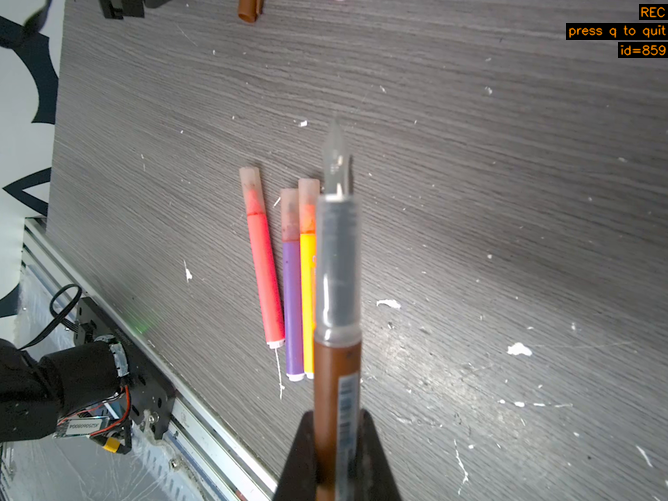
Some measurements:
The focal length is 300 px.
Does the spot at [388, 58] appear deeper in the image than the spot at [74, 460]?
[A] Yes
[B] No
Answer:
[B]
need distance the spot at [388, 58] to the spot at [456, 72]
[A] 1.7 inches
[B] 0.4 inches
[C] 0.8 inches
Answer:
[A]
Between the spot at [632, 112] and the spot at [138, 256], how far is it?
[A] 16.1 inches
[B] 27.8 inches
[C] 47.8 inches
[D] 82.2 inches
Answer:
[A]
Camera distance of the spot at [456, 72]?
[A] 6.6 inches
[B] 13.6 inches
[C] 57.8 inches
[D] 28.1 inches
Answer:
[A]
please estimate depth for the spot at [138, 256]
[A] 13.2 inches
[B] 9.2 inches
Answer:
[A]
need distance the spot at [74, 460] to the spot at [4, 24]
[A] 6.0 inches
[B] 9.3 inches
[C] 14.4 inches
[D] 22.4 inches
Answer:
[D]
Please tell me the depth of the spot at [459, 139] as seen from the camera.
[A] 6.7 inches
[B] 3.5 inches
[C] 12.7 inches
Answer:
[A]
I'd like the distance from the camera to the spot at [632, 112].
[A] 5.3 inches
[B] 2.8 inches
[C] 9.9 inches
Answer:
[A]
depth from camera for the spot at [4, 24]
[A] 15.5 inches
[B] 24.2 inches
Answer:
[A]
